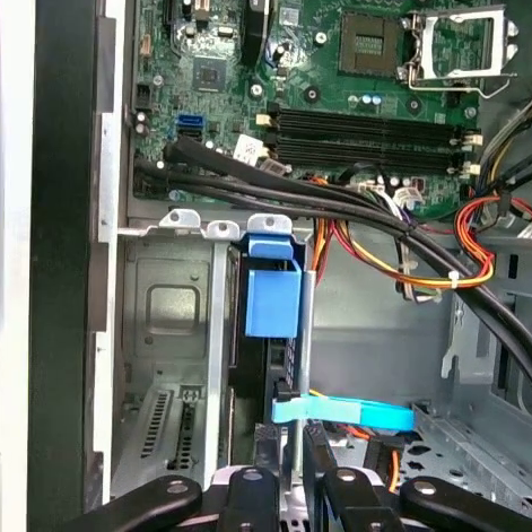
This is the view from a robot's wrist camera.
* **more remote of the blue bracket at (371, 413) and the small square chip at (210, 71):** The small square chip.
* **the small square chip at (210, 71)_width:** 2 centimetres.
